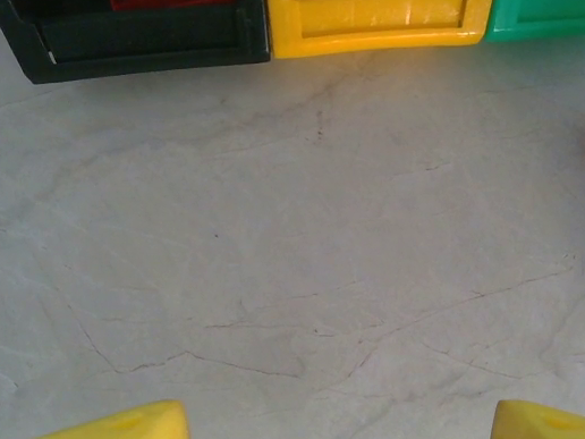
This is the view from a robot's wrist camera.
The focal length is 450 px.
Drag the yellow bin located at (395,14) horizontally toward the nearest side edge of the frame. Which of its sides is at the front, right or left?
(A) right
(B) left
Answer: (A)
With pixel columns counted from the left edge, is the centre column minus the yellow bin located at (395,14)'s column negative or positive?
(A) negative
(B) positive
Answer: (A)
